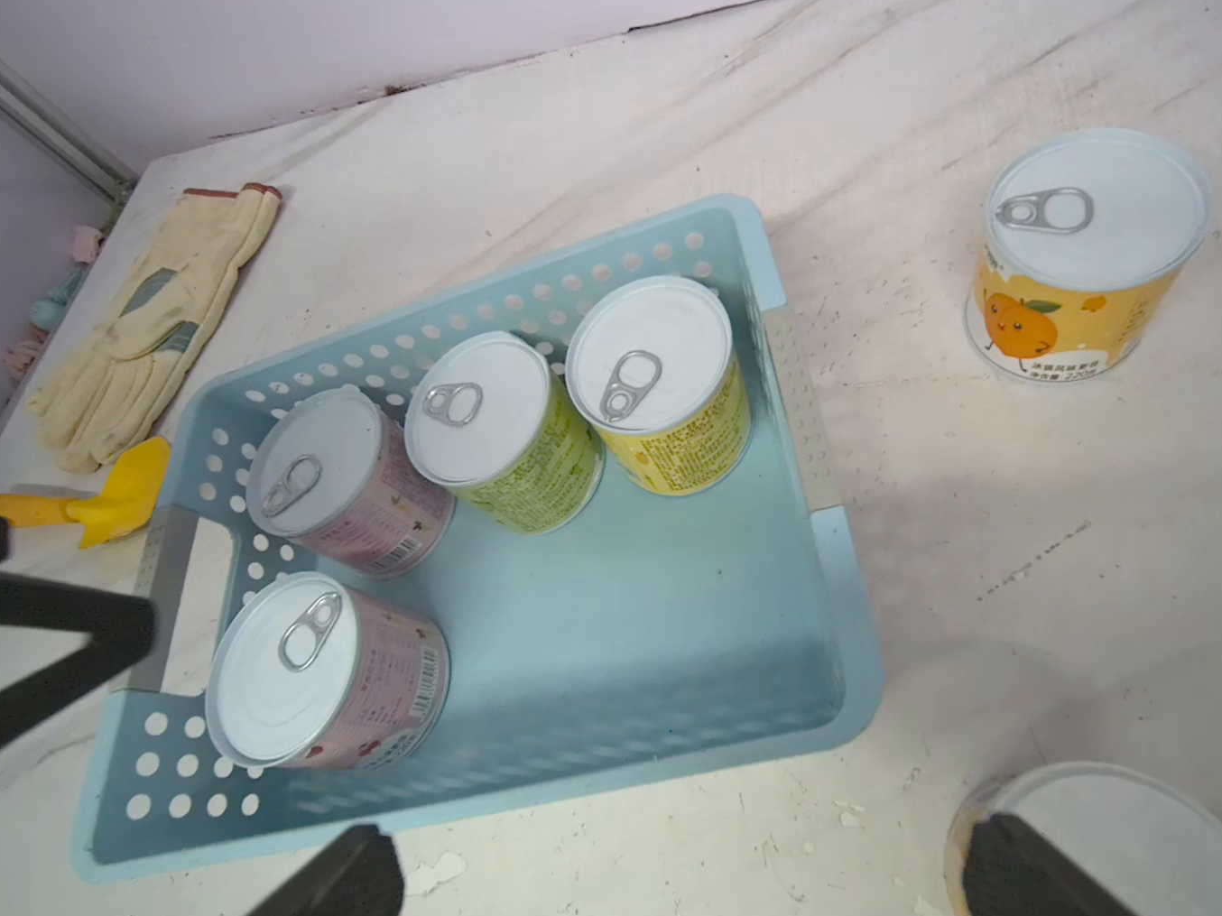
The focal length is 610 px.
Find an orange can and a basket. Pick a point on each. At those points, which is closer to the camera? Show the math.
Orange can: at (1097, 209), depth ≈ 23.6 cm
Basket: at (570, 782), depth ≈ 18.0 cm
Compare the depths: 18.0 < 23.6
Answer: basket
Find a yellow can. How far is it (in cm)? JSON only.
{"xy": [652, 365], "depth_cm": 26.2}
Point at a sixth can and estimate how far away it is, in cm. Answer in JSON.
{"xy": [1151, 839], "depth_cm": 14.8}
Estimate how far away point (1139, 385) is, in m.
0.264
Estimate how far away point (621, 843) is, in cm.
25.2
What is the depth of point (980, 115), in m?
0.344
